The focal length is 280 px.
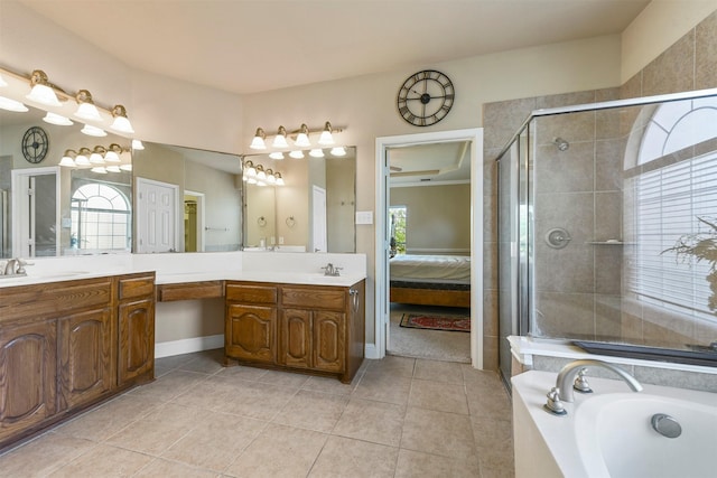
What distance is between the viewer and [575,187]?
2119 mm

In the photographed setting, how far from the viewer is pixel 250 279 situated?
2377 millimetres

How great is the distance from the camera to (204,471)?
1.36 metres

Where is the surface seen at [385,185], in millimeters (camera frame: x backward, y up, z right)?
(-2715, 518, 264)

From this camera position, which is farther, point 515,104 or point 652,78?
point 515,104

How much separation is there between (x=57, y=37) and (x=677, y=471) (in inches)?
164

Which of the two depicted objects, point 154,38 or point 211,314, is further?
point 211,314

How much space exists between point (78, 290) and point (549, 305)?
3057 millimetres

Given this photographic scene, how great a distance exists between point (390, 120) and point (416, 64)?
20.2 inches

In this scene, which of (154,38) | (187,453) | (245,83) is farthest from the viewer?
(245,83)

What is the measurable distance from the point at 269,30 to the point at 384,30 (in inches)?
33.7

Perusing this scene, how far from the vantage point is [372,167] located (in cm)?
267

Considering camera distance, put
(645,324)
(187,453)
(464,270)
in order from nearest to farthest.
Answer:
(187,453) → (645,324) → (464,270)

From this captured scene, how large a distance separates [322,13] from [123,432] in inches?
114

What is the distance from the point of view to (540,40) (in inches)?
86.9

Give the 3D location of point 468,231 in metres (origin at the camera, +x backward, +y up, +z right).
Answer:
(-6.60, 0.18, 2.58)

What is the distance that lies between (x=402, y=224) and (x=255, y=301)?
17.3 feet

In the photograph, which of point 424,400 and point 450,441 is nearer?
point 450,441

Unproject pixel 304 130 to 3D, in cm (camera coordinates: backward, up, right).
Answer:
(-276, 106, -53)

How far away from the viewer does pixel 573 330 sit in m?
1.78

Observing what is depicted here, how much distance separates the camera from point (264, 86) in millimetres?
2861

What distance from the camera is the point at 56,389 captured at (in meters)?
1.64

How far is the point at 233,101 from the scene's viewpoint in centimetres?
299
